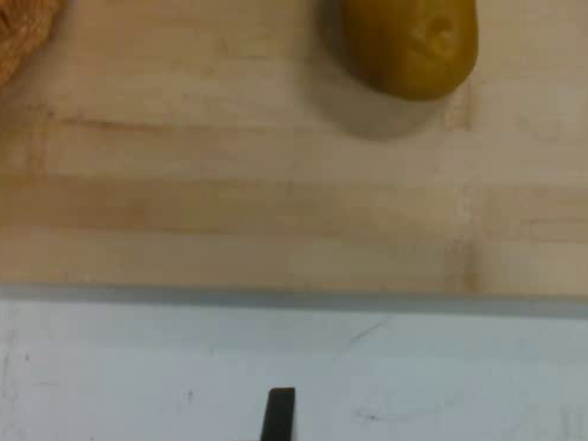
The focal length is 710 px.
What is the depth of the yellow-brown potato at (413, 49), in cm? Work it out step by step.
Actual size ~ 5.1 cm
Endpoints: (349, 49), (476, 49)
Size in pixels = 476 - 349 = 127 px
Distance = focal length * actual size / size in pixels = 710 * 5.1 / 127 = 28.5 cm
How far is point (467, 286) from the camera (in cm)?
29.6
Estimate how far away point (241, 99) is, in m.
0.32
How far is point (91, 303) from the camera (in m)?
0.30
